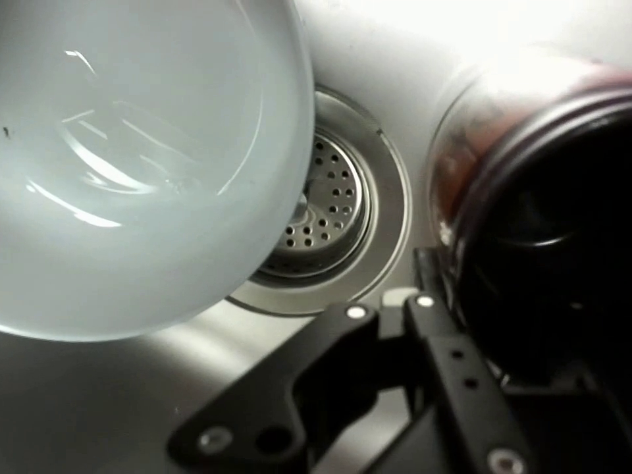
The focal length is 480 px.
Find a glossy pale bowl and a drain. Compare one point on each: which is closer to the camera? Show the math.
Glossy pale bowl: at (132, 101), depth ≈ 21.9 cm
Drain: at (326, 229), depth ≈ 24.6 cm
Compare the depths: 21.9 < 24.6
Closer: glossy pale bowl
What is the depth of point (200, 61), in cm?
21.2
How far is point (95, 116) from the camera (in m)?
0.222
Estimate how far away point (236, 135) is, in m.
0.222
